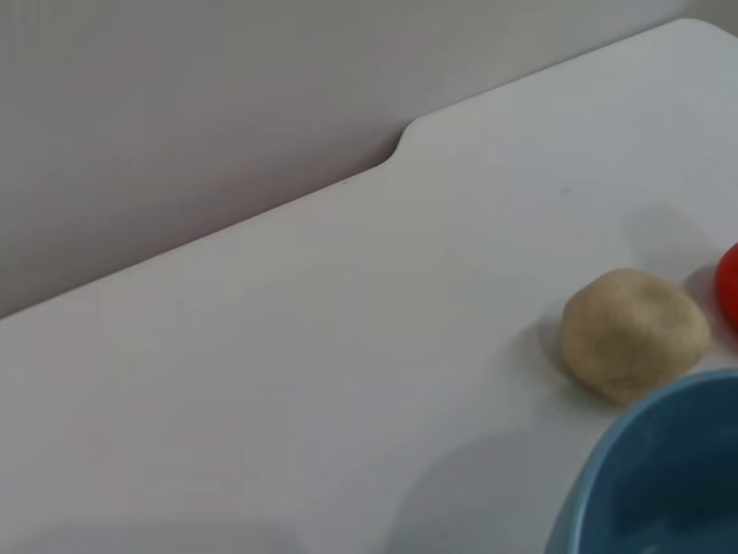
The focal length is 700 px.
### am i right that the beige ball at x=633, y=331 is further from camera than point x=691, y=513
yes

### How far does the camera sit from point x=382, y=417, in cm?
approx. 29.7cm

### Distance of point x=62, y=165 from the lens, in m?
approx. 0.297m

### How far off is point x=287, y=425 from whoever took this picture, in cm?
approx. 28.7cm

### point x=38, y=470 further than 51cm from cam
no

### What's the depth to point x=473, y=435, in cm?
approx. 30.0cm

